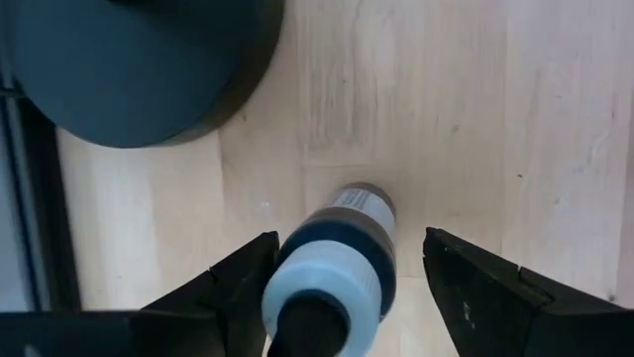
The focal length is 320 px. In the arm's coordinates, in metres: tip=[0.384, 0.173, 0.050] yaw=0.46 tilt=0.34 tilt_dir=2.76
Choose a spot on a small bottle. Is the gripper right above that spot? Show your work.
Small bottle: at (335, 272)
Spot straight below the gripper: (349, 237)
Offset right in the picture ~ 0.003 m
Offset up in the picture ~ 0.003 m
Picture right, in the arm's axes = (cos(yaw), sin(yaw)) = (cos(0.46), sin(0.46)) = (0.896, 0.444)
Picture up, in the arm's axes = (-sin(yaw), cos(yaw)) = (-0.444, 0.896)
Move = offset right * picture right + offset up * picture up = 0.003 * (0.896, 0.444) + 0.003 * (-0.444, 0.896) = (0.001, 0.004) m
New position = tip + move = (0.384, 0.173) + (0.001, 0.004) = (0.385, 0.177) m
Length of the move = sqrt(0.001**2 + 0.004**2) = 0.004 m
Lined up (within 0.02 m)? 0.004 < 0.02, so yes
